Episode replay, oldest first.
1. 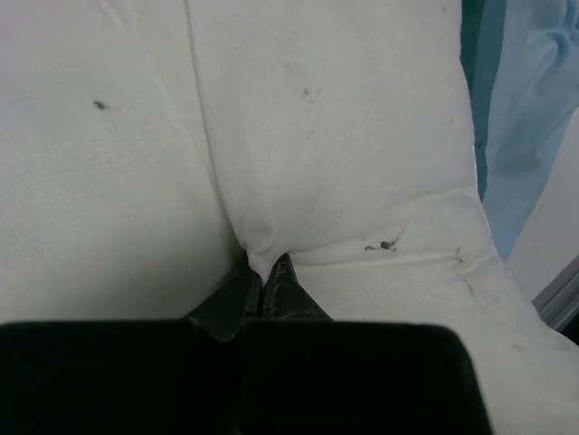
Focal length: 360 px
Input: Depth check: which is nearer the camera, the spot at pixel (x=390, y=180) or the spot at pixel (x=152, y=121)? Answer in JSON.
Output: {"result": "spot at pixel (x=152, y=121)"}
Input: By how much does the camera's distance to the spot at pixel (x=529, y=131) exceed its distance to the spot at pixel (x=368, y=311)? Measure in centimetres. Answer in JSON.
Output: {"result_cm": 25.5}
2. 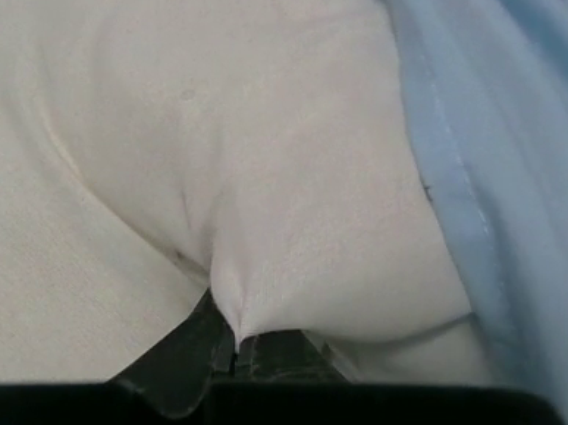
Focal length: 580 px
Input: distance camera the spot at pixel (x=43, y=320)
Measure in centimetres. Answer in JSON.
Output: {"result_cm": 24.1}
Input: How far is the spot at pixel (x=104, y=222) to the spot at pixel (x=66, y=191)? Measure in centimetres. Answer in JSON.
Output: {"result_cm": 2.4}
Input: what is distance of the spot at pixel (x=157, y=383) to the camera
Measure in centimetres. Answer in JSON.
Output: {"result_cm": 7.9}
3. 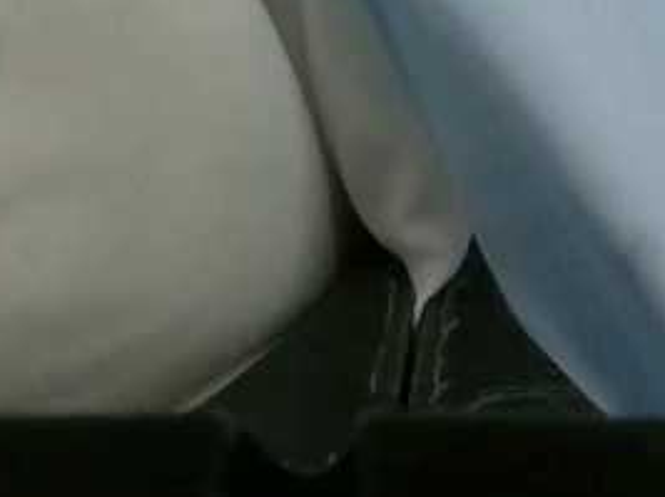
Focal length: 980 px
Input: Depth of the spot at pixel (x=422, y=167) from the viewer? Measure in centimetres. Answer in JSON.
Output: {"result_cm": 12.9}
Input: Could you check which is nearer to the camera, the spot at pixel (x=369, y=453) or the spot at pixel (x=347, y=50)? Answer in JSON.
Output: {"result": "spot at pixel (x=369, y=453)"}
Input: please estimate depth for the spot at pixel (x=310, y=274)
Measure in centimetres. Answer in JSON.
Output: {"result_cm": 12.9}
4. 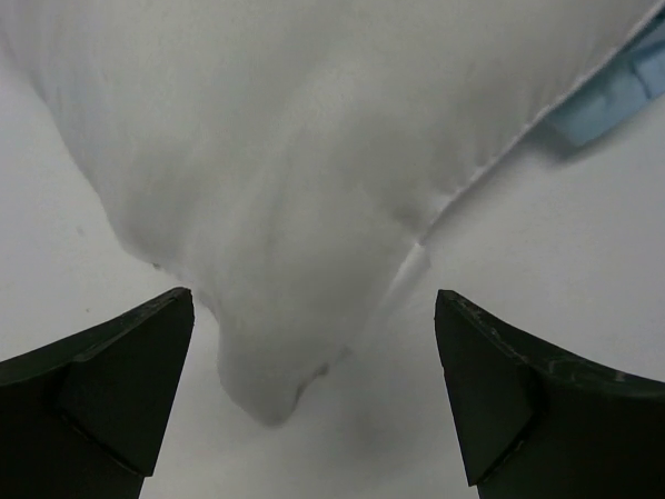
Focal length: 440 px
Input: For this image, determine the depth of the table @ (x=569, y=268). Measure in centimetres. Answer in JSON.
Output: {"result_cm": 28.4}
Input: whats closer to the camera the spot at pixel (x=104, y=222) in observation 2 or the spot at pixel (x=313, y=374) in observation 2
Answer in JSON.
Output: {"result": "spot at pixel (x=313, y=374) in observation 2"}
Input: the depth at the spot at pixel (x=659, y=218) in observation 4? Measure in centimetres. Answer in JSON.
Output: {"result_cm": 28.5}
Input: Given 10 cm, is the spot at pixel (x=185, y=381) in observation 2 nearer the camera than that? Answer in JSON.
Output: {"result": true}
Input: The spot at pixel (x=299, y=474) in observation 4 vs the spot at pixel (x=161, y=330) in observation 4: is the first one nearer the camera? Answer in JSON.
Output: {"result": false}
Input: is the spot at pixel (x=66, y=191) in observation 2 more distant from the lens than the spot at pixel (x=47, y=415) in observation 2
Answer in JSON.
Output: {"result": true}
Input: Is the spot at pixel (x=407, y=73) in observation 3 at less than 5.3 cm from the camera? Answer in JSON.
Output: {"result": false}
